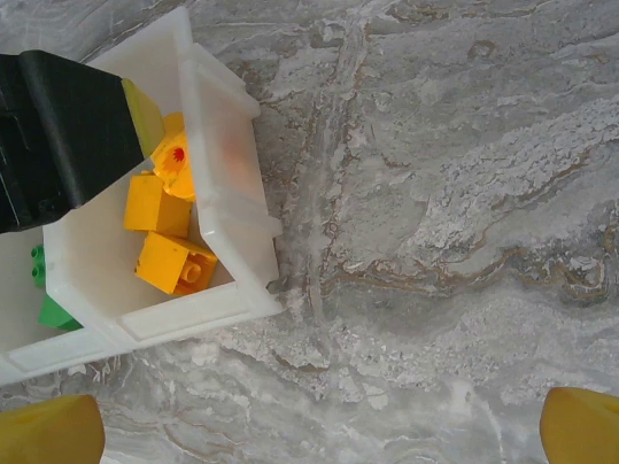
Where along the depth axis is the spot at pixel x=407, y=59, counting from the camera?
Estimated at 27.8 cm.
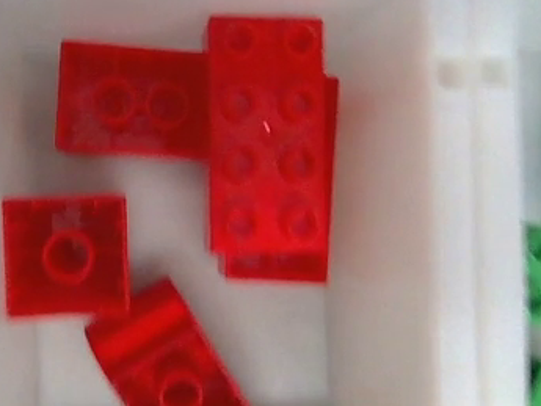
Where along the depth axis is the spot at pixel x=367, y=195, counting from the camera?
Estimated at 17.0 cm.
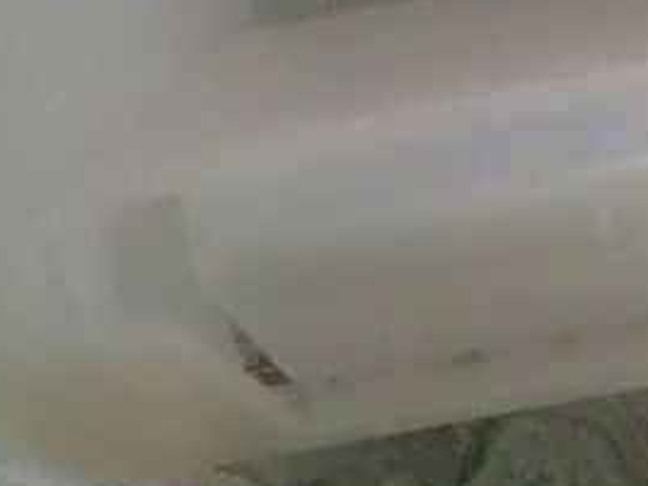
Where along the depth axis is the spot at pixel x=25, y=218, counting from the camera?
Estimated at 9.3 cm.
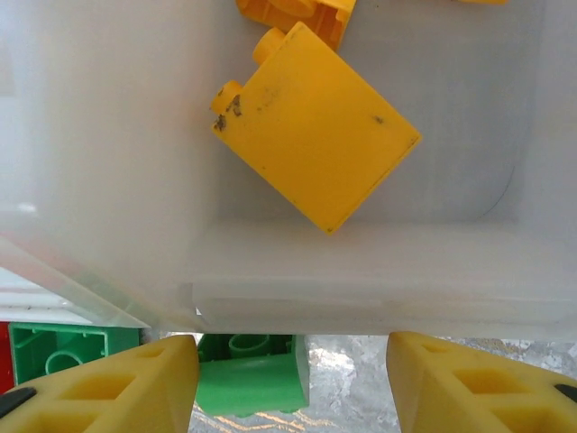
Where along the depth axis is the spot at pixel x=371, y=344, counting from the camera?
Estimated at 12.6 cm.
